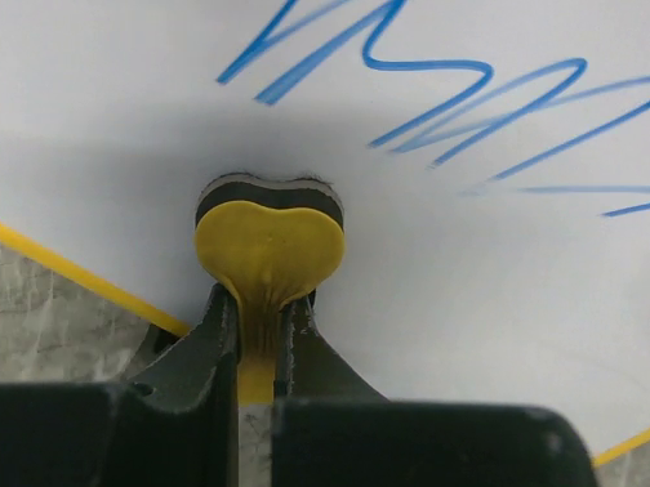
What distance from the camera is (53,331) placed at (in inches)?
6.46

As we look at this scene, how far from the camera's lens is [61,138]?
14.2 centimetres

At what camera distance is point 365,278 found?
163 millimetres

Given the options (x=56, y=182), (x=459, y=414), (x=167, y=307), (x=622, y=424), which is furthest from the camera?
(x=622, y=424)

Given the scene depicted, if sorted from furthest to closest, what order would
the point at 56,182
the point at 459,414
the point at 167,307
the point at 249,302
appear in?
the point at 167,307
the point at 56,182
the point at 249,302
the point at 459,414

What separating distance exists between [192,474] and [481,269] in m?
0.130

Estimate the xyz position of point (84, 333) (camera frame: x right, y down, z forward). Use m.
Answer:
(-0.083, 0.031, 0.169)

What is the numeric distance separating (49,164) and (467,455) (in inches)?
5.92

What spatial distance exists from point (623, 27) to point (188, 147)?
0.406 ft

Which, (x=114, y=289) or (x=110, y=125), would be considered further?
(x=114, y=289)

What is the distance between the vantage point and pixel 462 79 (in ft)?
0.471

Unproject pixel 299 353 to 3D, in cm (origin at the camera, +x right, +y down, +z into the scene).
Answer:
(-0.5, 2.1, 9.8)

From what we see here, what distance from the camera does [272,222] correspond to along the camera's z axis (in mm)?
120

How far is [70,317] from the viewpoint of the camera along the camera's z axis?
0.546 ft

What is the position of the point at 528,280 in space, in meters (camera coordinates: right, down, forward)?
(0.064, 0.012, 0.163)

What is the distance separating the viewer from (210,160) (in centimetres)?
14.9

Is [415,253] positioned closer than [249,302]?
No

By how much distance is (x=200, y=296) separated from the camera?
16.9cm

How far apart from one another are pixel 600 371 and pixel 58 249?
193 mm

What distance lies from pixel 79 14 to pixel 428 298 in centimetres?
13.2

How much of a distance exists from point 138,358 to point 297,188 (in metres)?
0.095

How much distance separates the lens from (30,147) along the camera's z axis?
0.468 feet

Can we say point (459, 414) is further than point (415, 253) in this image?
No
